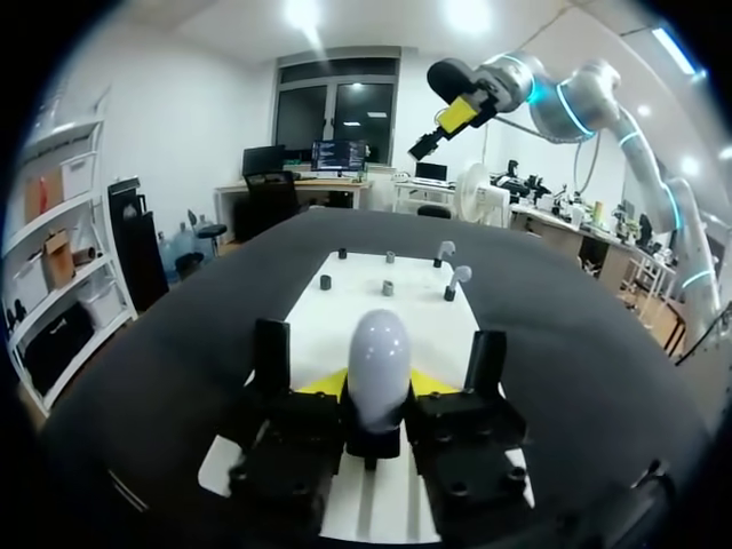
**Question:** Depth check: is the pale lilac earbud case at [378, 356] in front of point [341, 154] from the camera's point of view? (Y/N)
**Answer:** Y

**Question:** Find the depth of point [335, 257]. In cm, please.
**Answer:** It's roughly 30.7 cm from the lens.

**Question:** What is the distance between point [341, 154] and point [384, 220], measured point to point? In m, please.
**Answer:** About 2.020 m apart.

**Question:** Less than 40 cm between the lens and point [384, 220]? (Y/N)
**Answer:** N

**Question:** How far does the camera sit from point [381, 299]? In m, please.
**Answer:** I'd estimate 0.221 m.

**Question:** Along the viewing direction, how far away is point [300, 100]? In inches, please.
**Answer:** The depth is 93.6 in.

